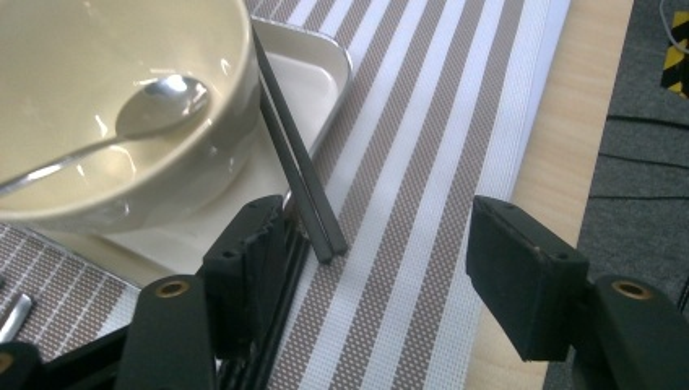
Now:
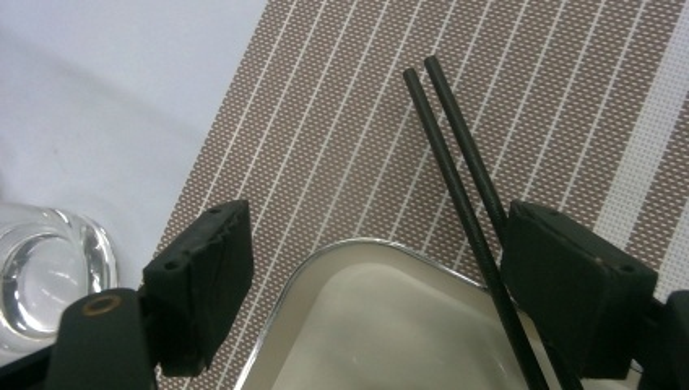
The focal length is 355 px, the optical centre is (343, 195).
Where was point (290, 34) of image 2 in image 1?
out of view
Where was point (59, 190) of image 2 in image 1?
out of view
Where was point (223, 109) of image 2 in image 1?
out of view
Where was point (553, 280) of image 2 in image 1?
on the gripper
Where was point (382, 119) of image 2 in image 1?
out of view
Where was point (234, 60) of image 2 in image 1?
out of view
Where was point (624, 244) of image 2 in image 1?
[309, 13]
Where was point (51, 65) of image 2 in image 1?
out of view
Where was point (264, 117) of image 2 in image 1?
out of view
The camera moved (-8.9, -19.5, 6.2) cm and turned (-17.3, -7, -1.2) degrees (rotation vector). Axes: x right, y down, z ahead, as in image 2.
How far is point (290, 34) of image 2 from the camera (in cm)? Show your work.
Match in image 1: out of view, so can't triangulate
Depth ≈ 15.1 cm
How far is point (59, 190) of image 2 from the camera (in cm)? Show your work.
Match in image 1: out of view, so can't triangulate
Depth ≈ 16.3 cm
